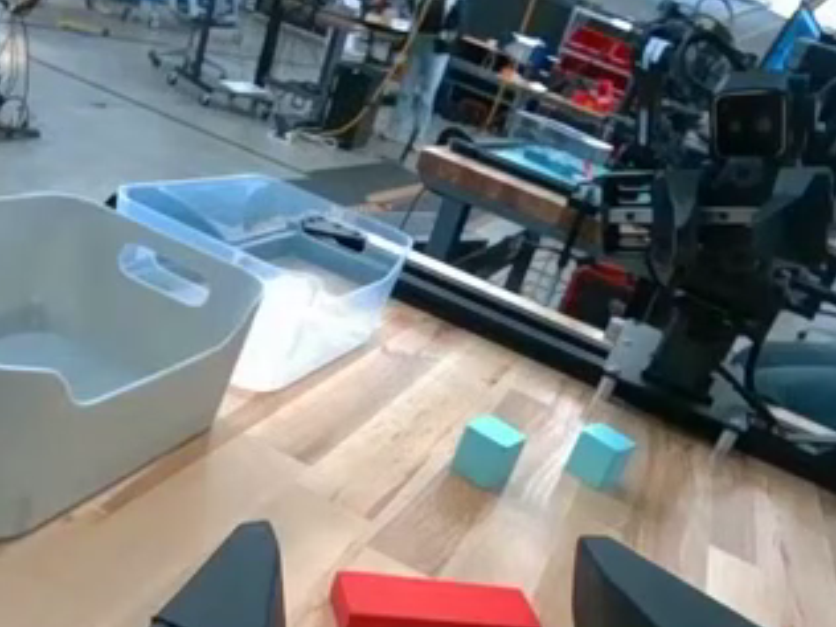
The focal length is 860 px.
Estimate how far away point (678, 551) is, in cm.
51.0
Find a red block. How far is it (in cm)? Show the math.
Location: (398, 609)
Endpoints: (331, 604), (539, 619)
Apparent size = sqrt((539 - 331)^2 + (619 - 604)^2) = 209 px
Actual size: about 9.2 cm
Distance from the camera = focal length * actual size / apparent size = 860 * 9.2 / 209 = 37.9 cm
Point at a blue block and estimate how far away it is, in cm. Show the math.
Location: (485, 459)
Endpoints: (473, 480), (503, 421)
Apparent size = sqrt((503 - 473)^2 + (480 - 421)^2) = 66 px
Actual size: about 3.9 cm
Distance from the camera = focal length * actual size / apparent size = 860 * 3.9 / 66 = 50.8 cm
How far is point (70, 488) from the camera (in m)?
0.348
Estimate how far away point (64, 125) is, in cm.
366.8
